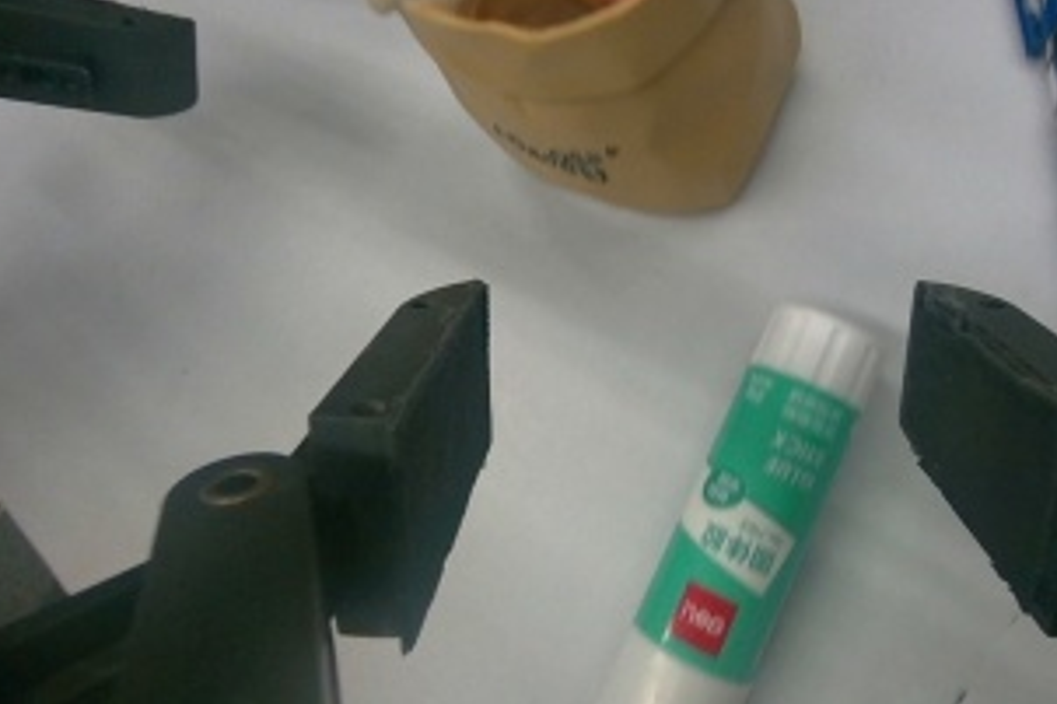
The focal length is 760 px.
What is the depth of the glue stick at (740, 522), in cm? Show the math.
Real span ≈ 2.3 cm
Opposite edges: (690, 501), (803, 549)
Apparent span = √((803 − 690)² + (549 − 501)²) = 123 px
Distance from the camera = focal length × real span / apparent span = 760 × 2.3 / 123 = 14.2 cm
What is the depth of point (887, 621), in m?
0.150
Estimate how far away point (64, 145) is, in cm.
31.1
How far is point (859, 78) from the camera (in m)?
0.190
